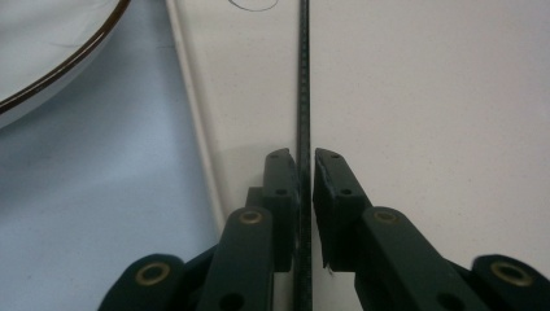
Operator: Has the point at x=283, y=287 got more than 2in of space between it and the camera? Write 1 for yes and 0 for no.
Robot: 1
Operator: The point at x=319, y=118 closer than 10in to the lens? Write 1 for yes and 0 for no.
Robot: 1
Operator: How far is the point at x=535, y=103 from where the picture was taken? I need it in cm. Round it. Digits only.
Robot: 18
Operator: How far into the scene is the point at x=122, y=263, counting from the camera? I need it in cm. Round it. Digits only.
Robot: 9
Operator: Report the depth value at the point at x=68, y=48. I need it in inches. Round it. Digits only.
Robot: 4
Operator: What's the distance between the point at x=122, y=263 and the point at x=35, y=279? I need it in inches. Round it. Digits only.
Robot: 1
